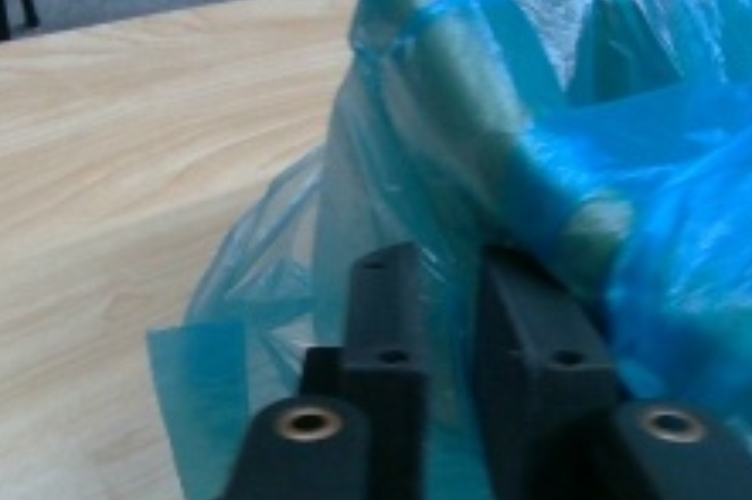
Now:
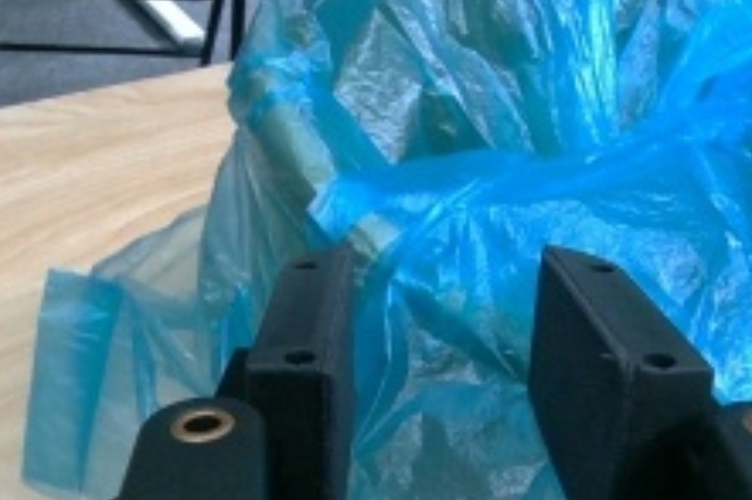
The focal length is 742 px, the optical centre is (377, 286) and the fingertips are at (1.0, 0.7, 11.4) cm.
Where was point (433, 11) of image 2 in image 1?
out of view
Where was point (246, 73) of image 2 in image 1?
out of view
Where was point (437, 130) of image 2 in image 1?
[607, 48]
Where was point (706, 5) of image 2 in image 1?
out of view
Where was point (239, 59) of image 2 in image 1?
out of view
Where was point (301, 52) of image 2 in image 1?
out of view
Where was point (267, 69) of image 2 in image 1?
out of view
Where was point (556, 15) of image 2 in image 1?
out of view
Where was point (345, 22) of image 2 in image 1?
out of view
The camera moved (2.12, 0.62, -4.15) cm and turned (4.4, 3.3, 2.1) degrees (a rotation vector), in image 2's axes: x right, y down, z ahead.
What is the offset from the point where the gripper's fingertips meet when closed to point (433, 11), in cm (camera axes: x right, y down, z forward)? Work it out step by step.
Match in image 1: out of view, so can't triangulate
Depth by eye ≈ 20.0 cm
Right of the camera = (x − centre x) × depth ÷ focal length = (433 − 377) × 20.0 ÷ 742 = 1.5 cm
Down from the camera = (y − centre y) × depth ÷ focal length = (11 − 286) × 20.0 ÷ 742 = -7.4 cm
Offset = (right, down, depth) − fingertips = (1.5, -7.4, 20.0) − (1.0, 0.7, 11.4) = (0.5, -8.1, 8.6) cm
If I closed now, would that point be between the fingertips? no
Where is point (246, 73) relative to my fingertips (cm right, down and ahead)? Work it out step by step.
Match in image 1: out of view, so can't triangulate
Depth by eye ≈ 15.5 cm
Right of the camera = (x − centre x) × depth ÷ focal length = (246 − 377) × 15.5 ÷ 742 = -2.7 cm
Down from the camera = (y − centre y) × depth ÷ focal length = (73 − 286) × 15.5 ÷ 742 = -4.4 cm
Offset = (right, down, depth) − fingertips = (-2.7, -4.4, 15.5) − (1.0, 0.7, 11.4) = (-3.7, -5.1, 4.1) cm
If I closed now, would that point be between the fingertips? no
